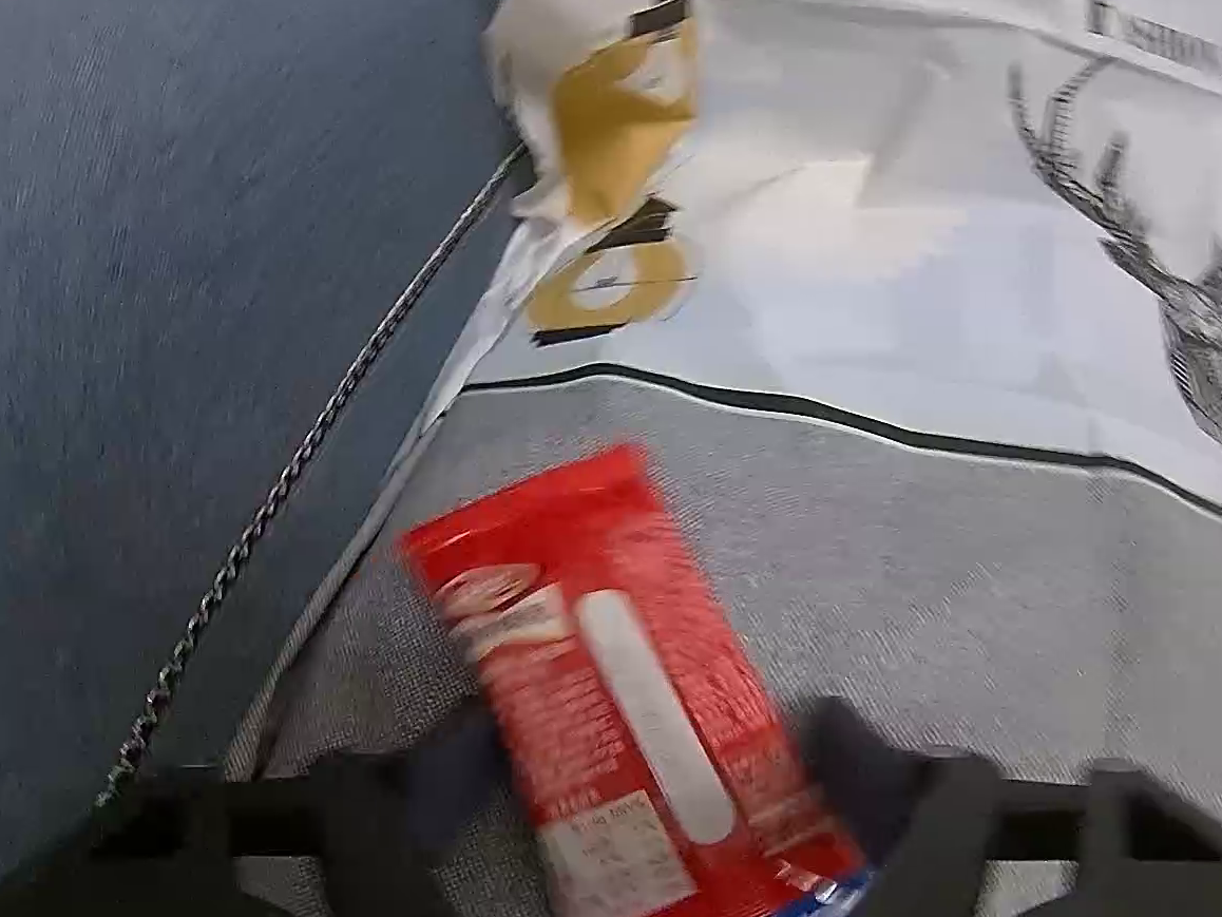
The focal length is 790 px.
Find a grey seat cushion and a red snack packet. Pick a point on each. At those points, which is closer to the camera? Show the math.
Grey seat cushion: at (998, 612), depth: about 17.7 cm
Red snack packet: at (608, 686), depth: about 14.5 cm
Depths: 14.5 < 17.7
Closer: red snack packet
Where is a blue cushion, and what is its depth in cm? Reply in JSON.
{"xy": [101, 295], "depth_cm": 10.7}
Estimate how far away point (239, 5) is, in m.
0.13
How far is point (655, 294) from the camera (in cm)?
24.3
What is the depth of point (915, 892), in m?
0.07
